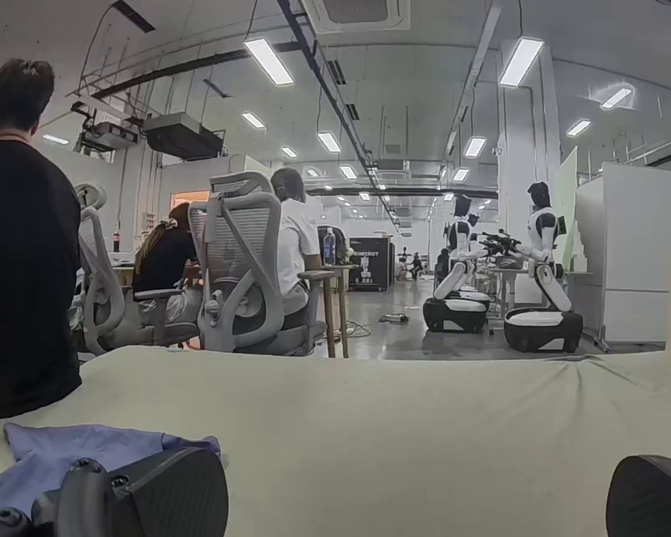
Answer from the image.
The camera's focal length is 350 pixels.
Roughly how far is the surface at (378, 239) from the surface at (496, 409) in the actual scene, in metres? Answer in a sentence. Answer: It comes to 6.80 m.
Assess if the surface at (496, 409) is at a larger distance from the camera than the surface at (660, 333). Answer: no
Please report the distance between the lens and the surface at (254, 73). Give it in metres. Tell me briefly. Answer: About 6.30 m from the camera.
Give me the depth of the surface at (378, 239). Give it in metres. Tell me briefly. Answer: Estimated at 7.31 m.
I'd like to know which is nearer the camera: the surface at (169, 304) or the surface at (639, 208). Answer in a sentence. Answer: The surface at (169, 304) is nearer the lens.
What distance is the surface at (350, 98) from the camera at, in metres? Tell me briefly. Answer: Looks like 7.19 m.
